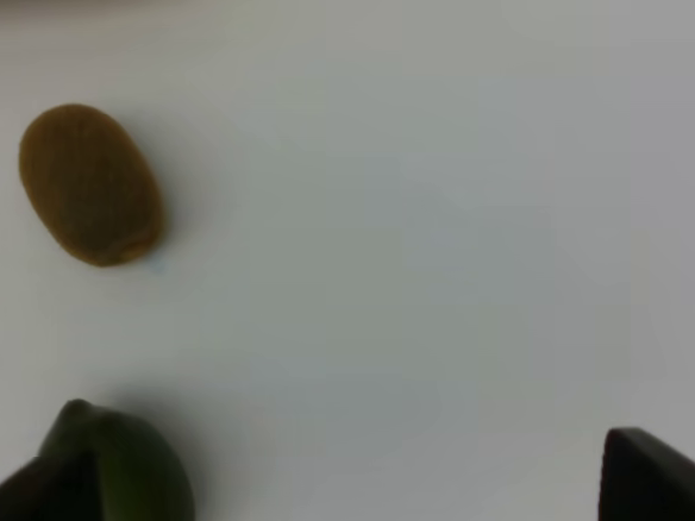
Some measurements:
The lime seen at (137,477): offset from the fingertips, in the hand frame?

7.1 cm left, 10.0 cm down and 13.1 cm forward.

